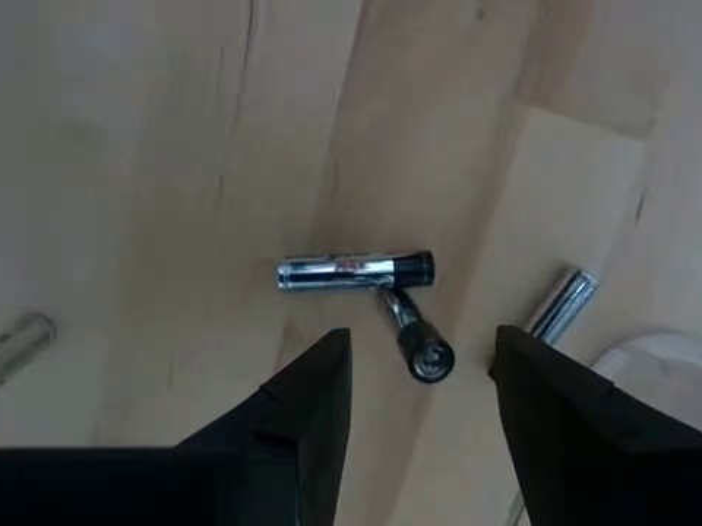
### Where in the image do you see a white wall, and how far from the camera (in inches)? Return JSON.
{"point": null, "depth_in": null}

